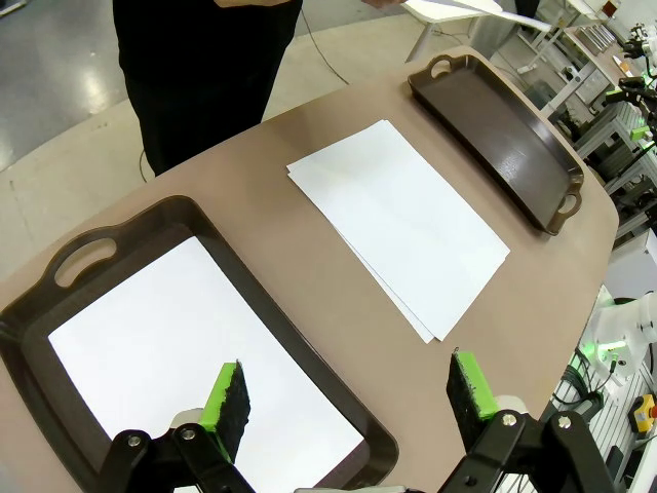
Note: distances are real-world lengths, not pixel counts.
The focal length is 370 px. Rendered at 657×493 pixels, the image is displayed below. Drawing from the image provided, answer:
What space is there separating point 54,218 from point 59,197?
0.097 m

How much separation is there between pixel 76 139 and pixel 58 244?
1395mm

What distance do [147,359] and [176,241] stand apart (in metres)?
0.137

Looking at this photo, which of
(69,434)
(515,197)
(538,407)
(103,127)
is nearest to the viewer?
(69,434)

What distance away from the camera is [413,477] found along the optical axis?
369 mm

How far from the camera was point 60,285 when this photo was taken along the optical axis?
0.334 metres

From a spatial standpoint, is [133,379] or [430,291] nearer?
[133,379]

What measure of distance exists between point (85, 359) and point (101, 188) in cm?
126.2

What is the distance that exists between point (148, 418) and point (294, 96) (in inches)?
68.90

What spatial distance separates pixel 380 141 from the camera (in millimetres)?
557

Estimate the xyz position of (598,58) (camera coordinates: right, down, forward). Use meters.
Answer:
(1.454, -1.026, 1.400)

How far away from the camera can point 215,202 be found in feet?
1.433

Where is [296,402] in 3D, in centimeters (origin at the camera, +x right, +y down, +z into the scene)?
(-3.3, 16.0, 36.7)

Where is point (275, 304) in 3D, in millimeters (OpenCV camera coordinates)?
(-54, 57, 381)

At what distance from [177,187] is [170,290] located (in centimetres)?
13.3

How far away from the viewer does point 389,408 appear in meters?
0.397

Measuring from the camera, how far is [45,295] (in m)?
0.319

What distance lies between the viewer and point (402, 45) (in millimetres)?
2282

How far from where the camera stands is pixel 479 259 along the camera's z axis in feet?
1.710

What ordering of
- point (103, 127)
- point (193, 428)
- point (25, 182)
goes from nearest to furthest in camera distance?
point (193, 428) < point (25, 182) < point (103, 127)

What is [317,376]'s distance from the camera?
37.9 cm

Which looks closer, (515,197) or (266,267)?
(266,267)

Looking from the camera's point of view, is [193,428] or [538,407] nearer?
[193,428]
